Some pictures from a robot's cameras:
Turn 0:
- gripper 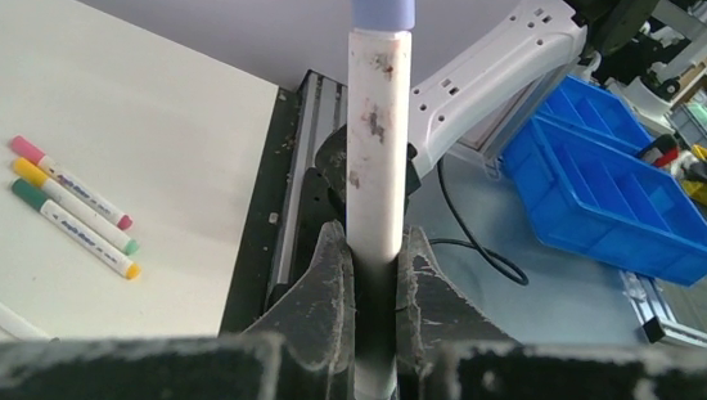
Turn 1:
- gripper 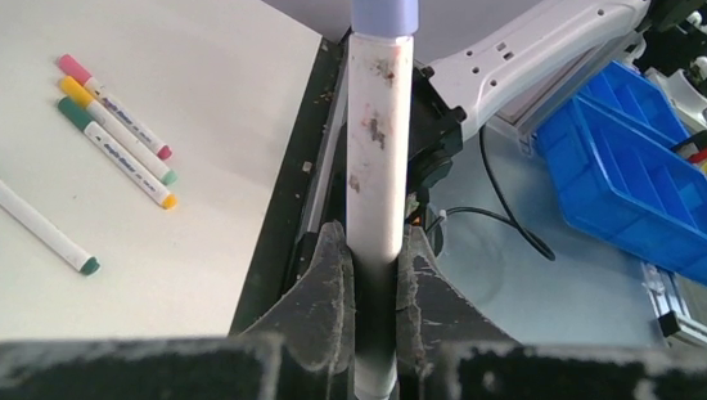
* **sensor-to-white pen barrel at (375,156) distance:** 106 mm.
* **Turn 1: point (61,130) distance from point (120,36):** 134 mm.
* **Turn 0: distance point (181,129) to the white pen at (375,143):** 517 mm.
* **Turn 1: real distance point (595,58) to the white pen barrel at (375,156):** 740 mm.
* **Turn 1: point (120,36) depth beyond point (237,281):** 83 mm.
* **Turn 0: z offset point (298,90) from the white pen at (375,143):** 674 mm.
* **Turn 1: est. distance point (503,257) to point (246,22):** 407 mm.
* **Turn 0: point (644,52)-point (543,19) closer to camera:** Point (543,19).
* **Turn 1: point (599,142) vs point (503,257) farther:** Point (599,142).
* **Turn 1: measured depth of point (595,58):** 739 mm.
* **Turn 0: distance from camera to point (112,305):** 429 mm.
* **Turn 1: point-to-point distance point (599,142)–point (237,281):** 630 mm.
